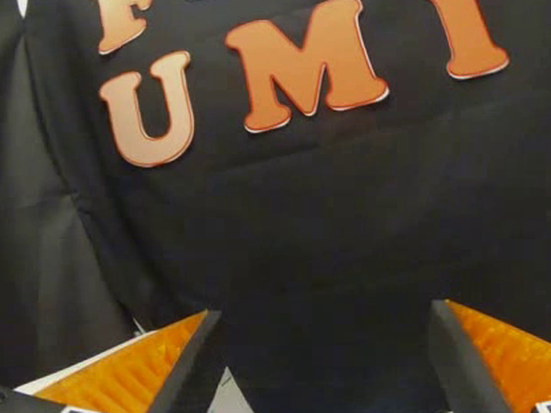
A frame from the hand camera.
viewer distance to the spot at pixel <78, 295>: 125.7 cm
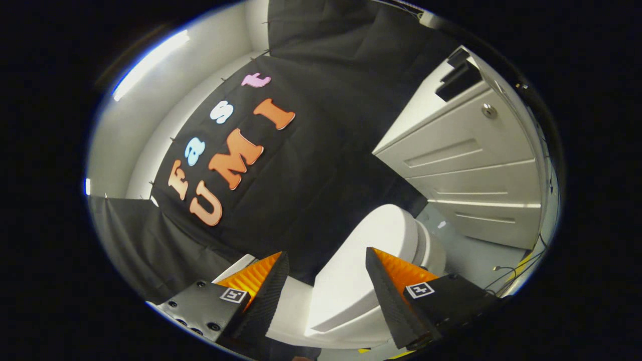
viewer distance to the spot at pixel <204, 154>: 97.1 cm
